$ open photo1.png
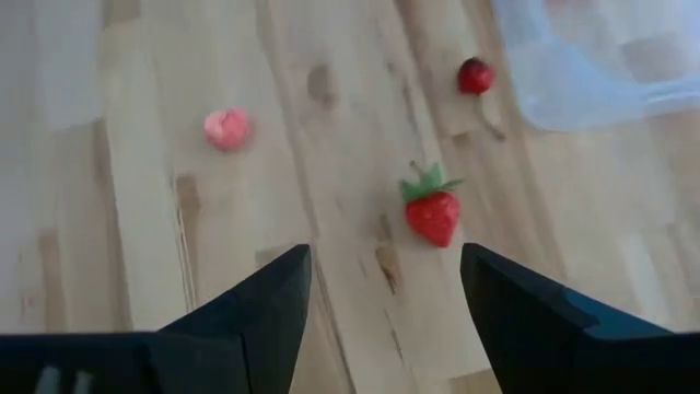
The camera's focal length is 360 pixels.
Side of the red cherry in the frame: right.
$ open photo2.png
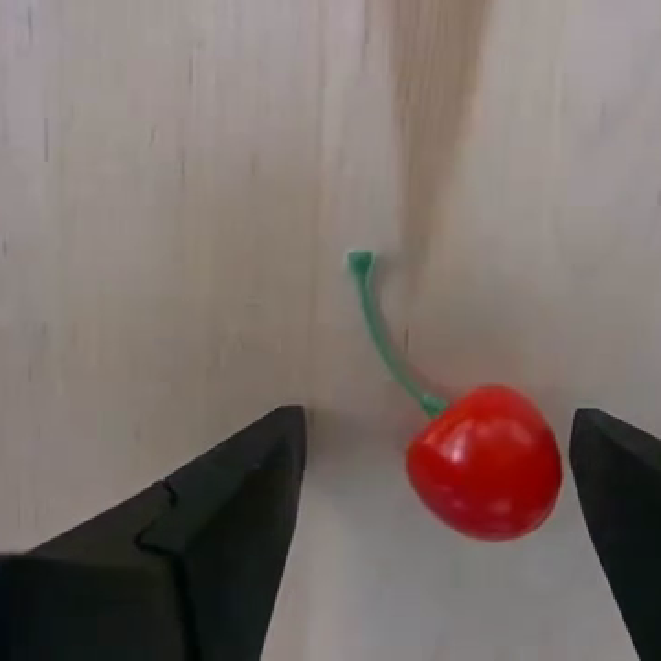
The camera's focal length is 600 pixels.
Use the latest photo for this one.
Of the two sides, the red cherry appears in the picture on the right.
